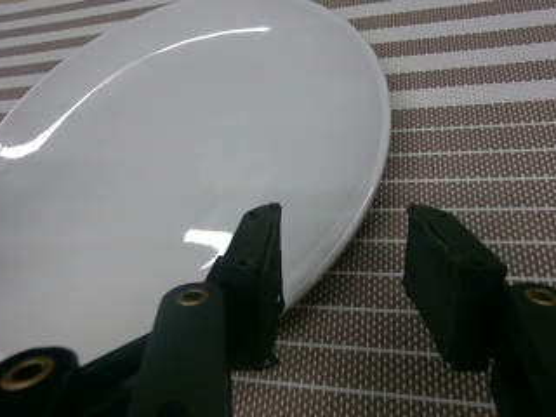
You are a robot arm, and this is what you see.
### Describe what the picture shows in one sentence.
A glossy white plate rests on a brown and white striped woven surface, with the black fingers of a gripper in front, one on each side of the plate's rim.

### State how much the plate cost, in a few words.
Can't tell from the photo.

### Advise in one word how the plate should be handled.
Gently

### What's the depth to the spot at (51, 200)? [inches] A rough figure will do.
around 7 inches

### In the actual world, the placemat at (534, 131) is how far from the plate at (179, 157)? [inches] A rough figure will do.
around 6 inches

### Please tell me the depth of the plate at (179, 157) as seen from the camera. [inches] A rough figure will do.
around 7 inches

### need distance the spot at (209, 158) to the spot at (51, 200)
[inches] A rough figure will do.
around 3 inches

